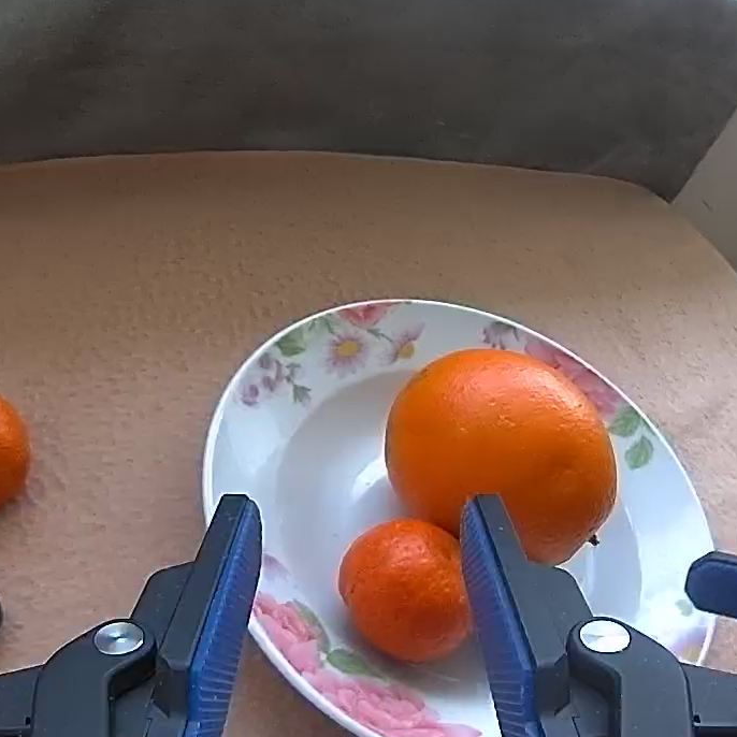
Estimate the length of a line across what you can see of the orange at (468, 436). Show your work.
Actual size ≈ 7.2 cm
Endpoints: (390, 410), (615, 486)
Size in the image = √((615 - 390)² + (486 - 410)²) = 237 px
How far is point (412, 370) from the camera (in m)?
0.251
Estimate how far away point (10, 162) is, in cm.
26.5
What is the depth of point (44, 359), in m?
0.220
